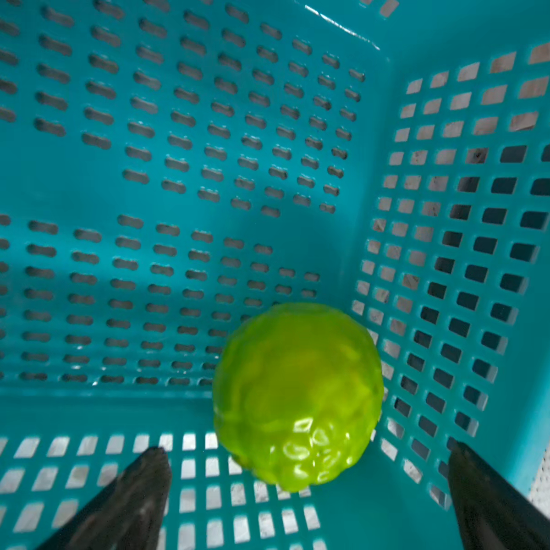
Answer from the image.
Can you estimate how wide the bare custard apple actually is? Reply in plain English. -> Just about 66 millimeters.
What depth would a depth sensor at the camera report for the bare custard apple? Reply in plain English. -> Approximately 108 millimeters.
